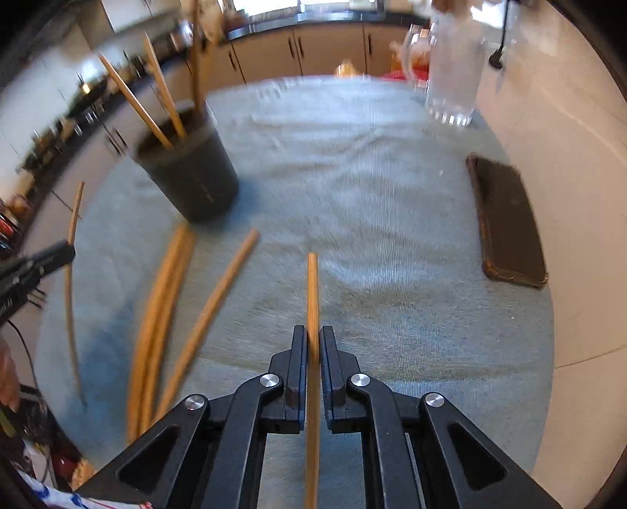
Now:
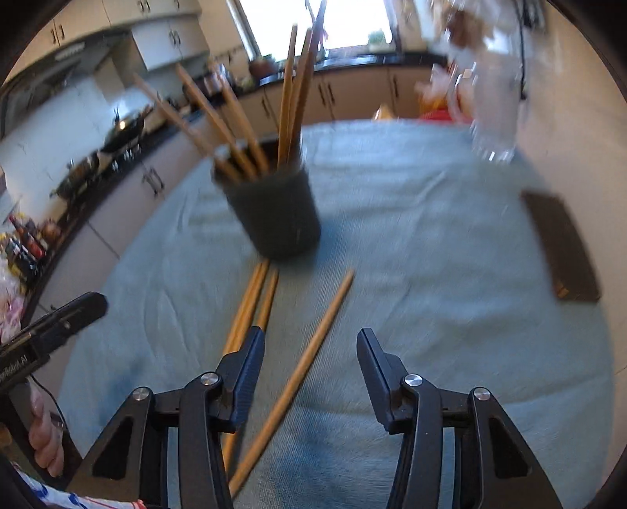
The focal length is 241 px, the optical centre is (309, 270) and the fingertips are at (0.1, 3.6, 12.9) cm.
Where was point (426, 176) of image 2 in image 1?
[357, 135]
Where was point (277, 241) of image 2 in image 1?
[194, 204]
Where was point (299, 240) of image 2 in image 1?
[214, 202]
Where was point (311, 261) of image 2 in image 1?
[224, 221]
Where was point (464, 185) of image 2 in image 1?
[400, 145]
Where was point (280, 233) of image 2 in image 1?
[193, 197]
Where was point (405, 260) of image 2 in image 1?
[311, 221]
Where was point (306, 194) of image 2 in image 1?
[219, 159]
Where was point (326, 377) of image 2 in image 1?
[223, 332]
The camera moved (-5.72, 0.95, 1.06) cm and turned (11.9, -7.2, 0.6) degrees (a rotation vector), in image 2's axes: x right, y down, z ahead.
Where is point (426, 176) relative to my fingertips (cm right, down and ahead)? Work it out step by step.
In image 1: (357, 135)
Lens distortion: too large to triangulate
Estimated depth ≈ 26.8 cm
Right of the camera ≈ 15.2 cm
Down from the camera ≈ -12.1 cm
From the fingertips = (right, down, depth) - fingertips = (15.2, -12.1, 26.8) - (0.1, 3.6, 12.9) = (15.1, -15.7, 13.9) cm
Between the fingers? no
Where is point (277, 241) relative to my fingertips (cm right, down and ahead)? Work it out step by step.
In image 1: (194, 204)
Lens distortion: too large to triangulate
Estimated depth ≈ 21.5 cm
Right of the camera = (x - centre x) * depth / focal length = (277 - 309) * 21.5 / 241 = -2.9 cm
Down from the camera = (y - centre y) * depth / focal length = (241 - 270) * 21.5 / 241 = -2.6 cm
From the fingertips = (right, down, depth) - fingertips = (-2.9, -2.6, 21.5) - (0.1, 3.6, 12.9) = (-3.0, -6.2, 8.6) cm
Between the fingers? no
